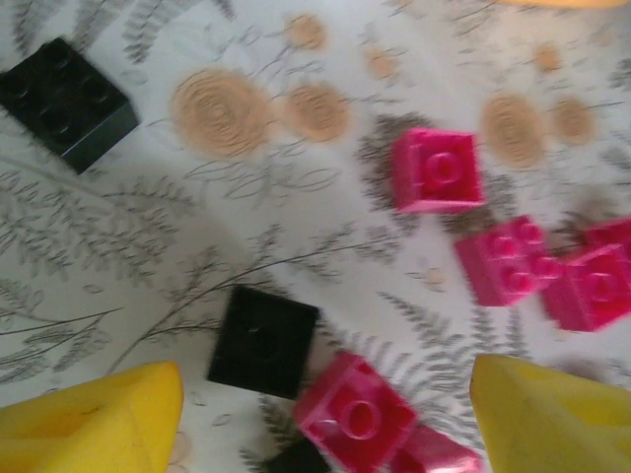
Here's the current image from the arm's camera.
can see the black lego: Yes.
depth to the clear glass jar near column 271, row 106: Not visible.
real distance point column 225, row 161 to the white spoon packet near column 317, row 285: Not in frame.
